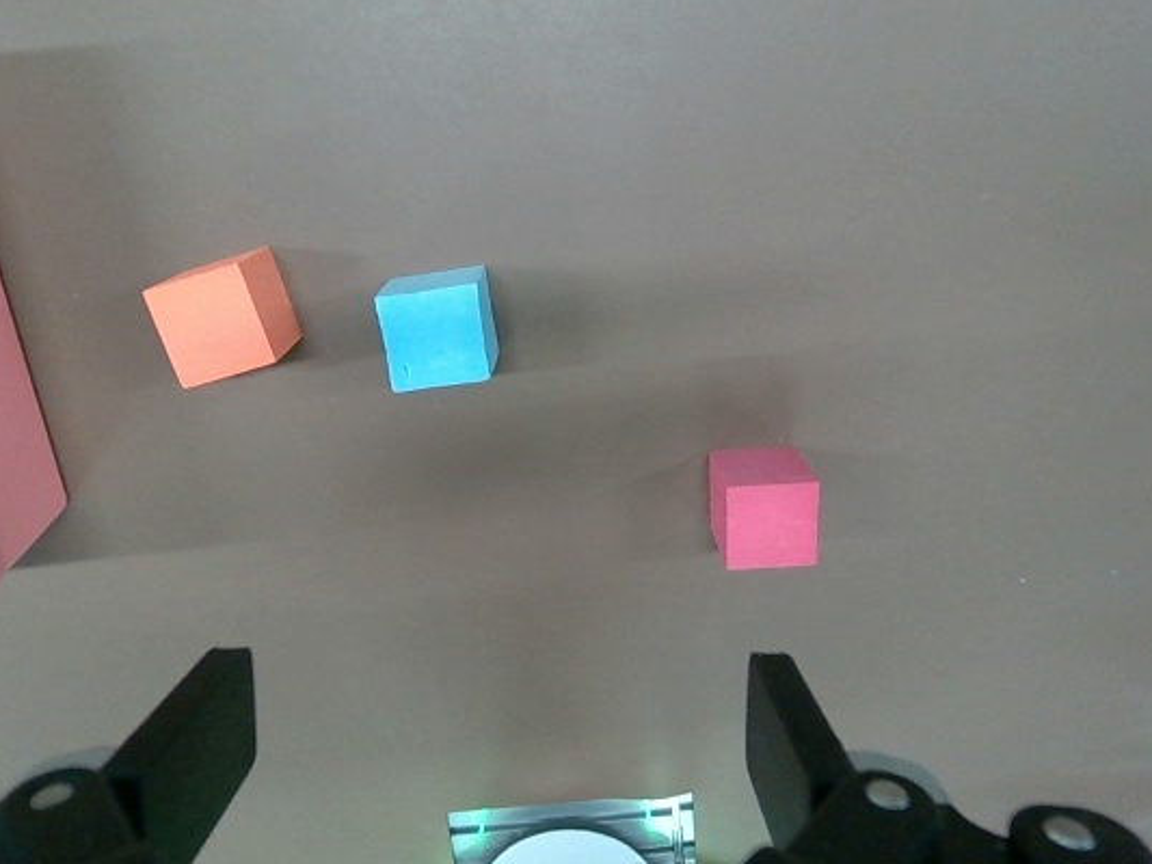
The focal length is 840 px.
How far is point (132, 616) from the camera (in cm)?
60.8
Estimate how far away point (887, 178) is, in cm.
52.7
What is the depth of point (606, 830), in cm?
66.8
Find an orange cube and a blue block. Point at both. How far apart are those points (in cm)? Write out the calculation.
Orange cube: pixel (221, 314), depth ≈ 48.2 cm
Blue block: pixel (433, 314), depth ≈ 48.4 cm
Difference in the image plane ≈ 12.2 cm
Depth difference = 48.4 − 48.2 = 0.2 cm
Straight-line distance = √(difference in the image plane² + depth difference²) = √(12.2² + 0.2²) = 12.2 cm
